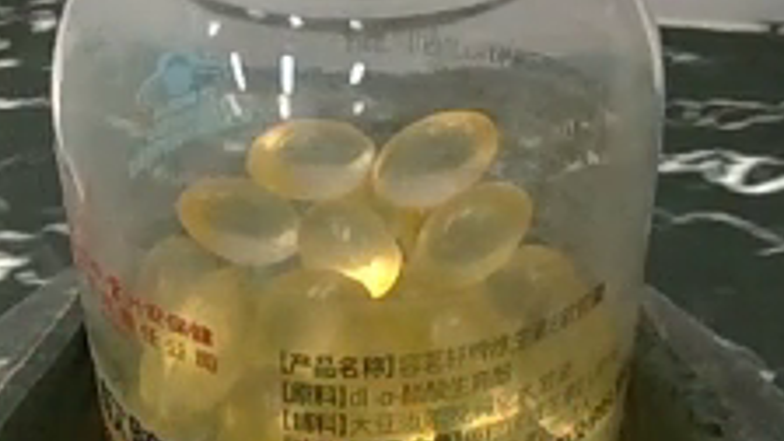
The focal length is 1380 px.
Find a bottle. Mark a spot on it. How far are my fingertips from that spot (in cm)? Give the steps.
Where the fingertips would meet: at (363, 320), depth ≈ 14.9 cm
Bottle: at (355, 99), depth ≈ 9.3 cm
Forward = object depth − fingertip depth = 9.3 − 14.9 = -5.6 cm
Right of the fingertips ≈ 0.0 cm
Down from the fingertips ≈ -2.2 cm
Straight-line distance = √(forward² + right² + down²) = √((-5.6)² + 0.0² + (-2.2)²) = 6.0 cm
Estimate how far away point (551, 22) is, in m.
0.10
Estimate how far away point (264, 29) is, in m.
0.09
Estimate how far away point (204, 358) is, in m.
0.10
